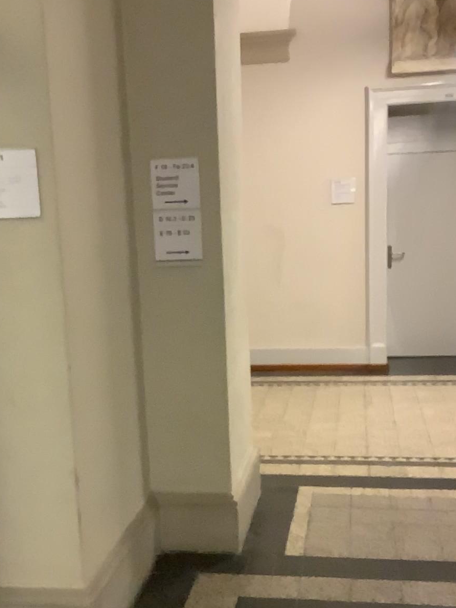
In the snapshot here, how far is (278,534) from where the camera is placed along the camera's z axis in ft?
12.7

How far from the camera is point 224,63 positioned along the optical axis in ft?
12.3

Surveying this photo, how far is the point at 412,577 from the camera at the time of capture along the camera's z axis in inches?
133

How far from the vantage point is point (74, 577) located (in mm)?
2816

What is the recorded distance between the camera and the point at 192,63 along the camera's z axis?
3.51m

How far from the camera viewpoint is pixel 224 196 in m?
3.81

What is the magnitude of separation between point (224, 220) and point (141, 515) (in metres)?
1.34

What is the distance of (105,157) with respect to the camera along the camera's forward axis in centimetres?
336

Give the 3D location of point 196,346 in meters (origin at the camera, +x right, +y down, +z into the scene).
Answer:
(-0.14, 0.19, 3.71)

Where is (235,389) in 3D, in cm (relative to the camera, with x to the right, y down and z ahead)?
(3, 39, 379)

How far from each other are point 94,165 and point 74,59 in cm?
49

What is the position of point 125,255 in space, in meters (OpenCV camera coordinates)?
(-0.42, -0.20, 3.47)

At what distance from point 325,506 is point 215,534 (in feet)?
2.46

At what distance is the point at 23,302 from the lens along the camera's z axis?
2723mm

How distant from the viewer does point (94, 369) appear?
2990mm
